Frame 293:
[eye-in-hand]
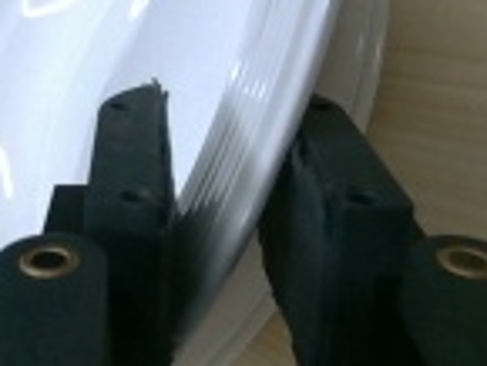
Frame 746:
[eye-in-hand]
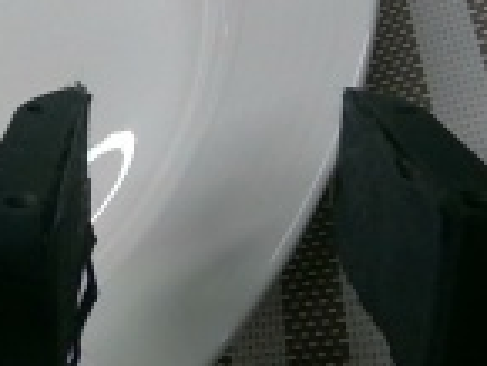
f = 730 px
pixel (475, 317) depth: 8 centimetres.
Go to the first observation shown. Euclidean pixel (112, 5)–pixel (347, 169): 17 centimetres.
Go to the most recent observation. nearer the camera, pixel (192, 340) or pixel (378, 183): Pixel (378, 183).
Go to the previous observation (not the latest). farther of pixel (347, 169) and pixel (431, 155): Pixel (431, 155).
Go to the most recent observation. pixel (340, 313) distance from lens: 14 centimetres.
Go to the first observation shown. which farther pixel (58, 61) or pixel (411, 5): Pixel (58, 61).
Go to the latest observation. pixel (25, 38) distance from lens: 20 centimetres.
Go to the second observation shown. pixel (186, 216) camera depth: 13 centimetres.
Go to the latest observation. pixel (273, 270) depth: 9 centimetres.
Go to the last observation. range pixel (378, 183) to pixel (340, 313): 6 centimetres.
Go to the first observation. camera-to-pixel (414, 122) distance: 18 centimetres.
